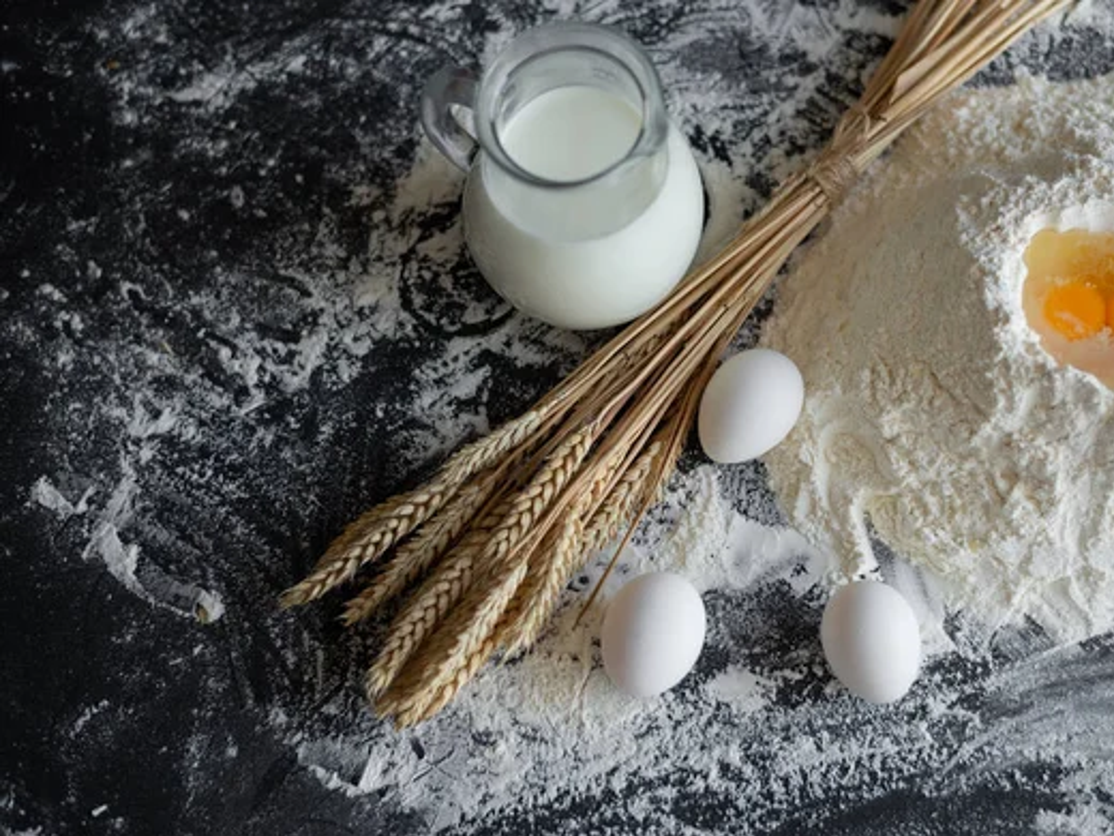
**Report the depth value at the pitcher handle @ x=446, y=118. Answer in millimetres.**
Close to 806 mm.

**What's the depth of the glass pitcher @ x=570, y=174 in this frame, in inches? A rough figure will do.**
Around 31 in.

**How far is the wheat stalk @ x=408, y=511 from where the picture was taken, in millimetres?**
Roughly 827 mm from the viewpoint.

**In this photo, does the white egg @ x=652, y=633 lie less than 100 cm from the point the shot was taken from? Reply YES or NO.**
YES

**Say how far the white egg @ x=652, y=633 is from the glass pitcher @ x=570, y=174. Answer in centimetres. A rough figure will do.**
Roughly 20 cm.

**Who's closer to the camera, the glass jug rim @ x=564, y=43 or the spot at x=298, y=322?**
Pretty sure it's the glass jug rim @ x=564, y=43.

